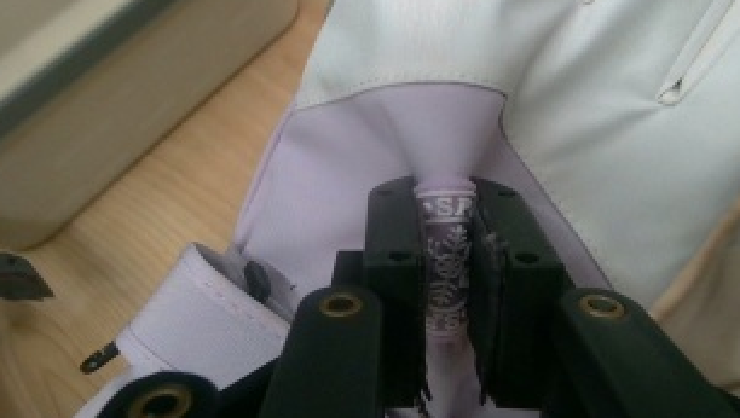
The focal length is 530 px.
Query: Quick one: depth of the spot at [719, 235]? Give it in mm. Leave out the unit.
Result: 243
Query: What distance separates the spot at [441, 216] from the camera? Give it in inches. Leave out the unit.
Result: 4.0
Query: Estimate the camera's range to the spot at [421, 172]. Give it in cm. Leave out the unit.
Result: 11.1
